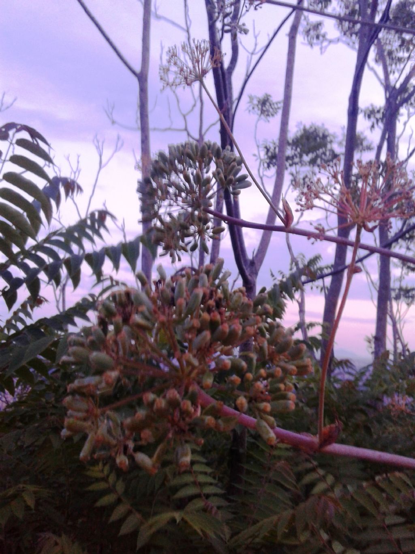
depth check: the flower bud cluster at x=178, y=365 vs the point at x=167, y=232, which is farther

The point at x=167, y=232.

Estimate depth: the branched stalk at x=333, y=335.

23.6 cm.

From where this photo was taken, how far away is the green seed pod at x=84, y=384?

24.3 cm.

